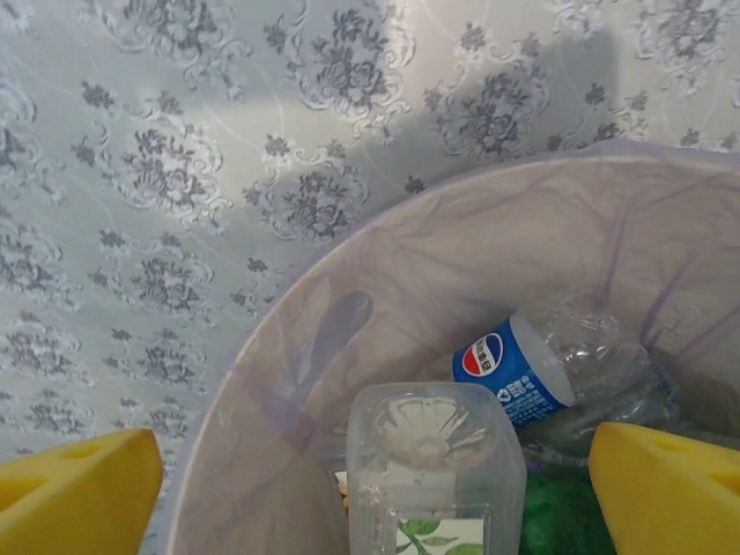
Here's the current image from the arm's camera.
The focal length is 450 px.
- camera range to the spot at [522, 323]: 243 mm
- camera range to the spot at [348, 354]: 258 mm
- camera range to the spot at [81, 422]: 381 mm
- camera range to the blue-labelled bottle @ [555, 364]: 232 mm
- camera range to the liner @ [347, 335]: 255 mm
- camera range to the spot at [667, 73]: 258 mm
